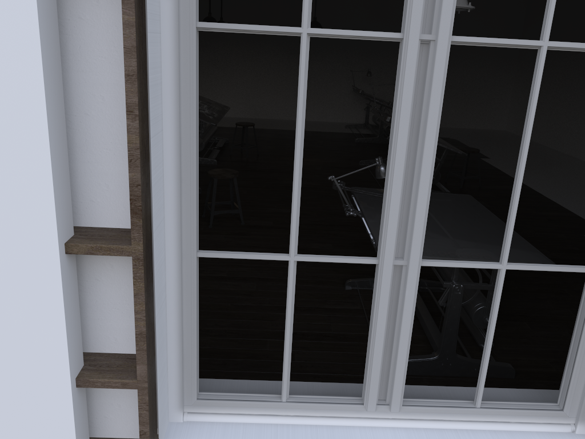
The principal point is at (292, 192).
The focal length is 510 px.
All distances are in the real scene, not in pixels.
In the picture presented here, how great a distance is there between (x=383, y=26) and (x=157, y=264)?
1155cm

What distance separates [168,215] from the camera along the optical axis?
1437mm

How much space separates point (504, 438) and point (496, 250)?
1.28m

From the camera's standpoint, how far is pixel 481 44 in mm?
1373

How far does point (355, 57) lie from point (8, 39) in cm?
1148

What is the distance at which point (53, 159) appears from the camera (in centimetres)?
126

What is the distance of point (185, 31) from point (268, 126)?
33.2ft

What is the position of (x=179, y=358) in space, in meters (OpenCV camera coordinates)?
(-0.35, 0.51, 1.57)

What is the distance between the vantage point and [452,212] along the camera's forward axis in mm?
3361

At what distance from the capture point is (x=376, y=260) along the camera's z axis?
1.53m

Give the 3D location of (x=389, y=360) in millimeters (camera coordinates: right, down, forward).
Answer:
(318, 549, 1660)

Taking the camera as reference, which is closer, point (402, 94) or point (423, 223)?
point (402, 94)

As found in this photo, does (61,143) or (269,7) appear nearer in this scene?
(61,143)

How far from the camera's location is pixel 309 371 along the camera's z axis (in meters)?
2.90

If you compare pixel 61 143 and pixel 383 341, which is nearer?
pixel 61 143

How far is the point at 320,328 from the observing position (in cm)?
335

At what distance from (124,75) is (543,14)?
12.0 m

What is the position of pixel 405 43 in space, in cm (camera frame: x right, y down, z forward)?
(30, -39, 134)

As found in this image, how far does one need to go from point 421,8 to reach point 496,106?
40.1 feet

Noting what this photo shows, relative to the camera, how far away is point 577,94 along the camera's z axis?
9.65 metres

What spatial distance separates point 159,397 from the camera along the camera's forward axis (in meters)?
1.47

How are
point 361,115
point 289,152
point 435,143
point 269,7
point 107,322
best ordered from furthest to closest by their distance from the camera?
point 361,115 > point 269,7 > point 289,152 > point 107,322 > point 435,143

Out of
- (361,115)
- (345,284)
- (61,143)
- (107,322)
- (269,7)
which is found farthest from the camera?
(361,115)
